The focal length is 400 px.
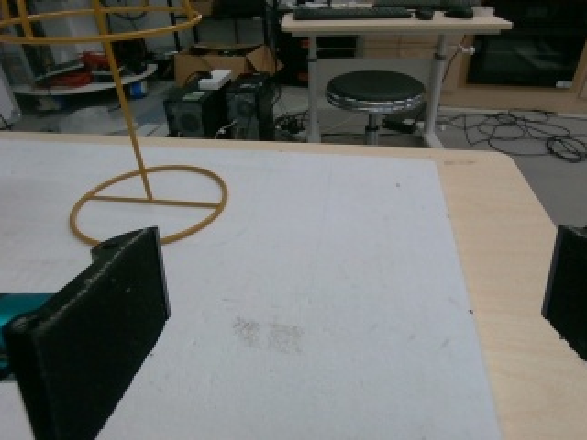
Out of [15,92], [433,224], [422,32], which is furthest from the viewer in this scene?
[15,92]

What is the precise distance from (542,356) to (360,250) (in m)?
0.156

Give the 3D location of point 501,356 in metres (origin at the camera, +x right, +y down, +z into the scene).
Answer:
(0.144, 0.095, 0.269)

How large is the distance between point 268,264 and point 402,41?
2.159 meters

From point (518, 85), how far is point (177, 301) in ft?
8.691

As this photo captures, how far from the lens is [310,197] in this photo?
428 mm

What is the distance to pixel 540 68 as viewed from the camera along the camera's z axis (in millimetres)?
2265

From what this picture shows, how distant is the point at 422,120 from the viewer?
2.152 metres

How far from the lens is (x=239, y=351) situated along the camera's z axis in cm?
27.0

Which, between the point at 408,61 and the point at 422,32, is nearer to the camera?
the point at 422,32

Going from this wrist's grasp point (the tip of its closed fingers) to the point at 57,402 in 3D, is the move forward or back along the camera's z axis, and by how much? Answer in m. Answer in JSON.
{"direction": "back", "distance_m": 0.055}

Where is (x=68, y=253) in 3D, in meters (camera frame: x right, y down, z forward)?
(-0.201, 0.031, 0.365)

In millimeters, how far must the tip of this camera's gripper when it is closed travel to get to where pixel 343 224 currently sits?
276

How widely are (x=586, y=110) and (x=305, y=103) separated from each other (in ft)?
5.551

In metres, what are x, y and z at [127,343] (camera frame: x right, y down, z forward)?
(-0.031, 0.023, 0.075)

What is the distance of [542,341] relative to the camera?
27.8cm

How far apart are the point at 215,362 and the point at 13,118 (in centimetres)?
237.6

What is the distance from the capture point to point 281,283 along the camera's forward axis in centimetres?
32.2

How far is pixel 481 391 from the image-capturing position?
236 millimetres

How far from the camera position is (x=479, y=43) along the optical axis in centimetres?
228.0

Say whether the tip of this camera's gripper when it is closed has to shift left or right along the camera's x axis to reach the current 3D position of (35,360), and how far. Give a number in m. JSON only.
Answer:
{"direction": "left", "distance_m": 0.048}

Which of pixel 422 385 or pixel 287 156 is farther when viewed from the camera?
pixel 287 156

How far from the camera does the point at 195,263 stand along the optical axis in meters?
0.347

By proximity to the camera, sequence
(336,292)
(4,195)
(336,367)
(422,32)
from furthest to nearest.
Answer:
(422,32) > (4,195) > (336,292) > (336,367)

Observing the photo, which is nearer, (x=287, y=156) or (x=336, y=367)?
(x=336, y=367)

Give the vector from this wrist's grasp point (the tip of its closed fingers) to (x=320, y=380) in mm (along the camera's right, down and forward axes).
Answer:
(3, 94, 137)

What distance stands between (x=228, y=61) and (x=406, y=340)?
8.276 ft
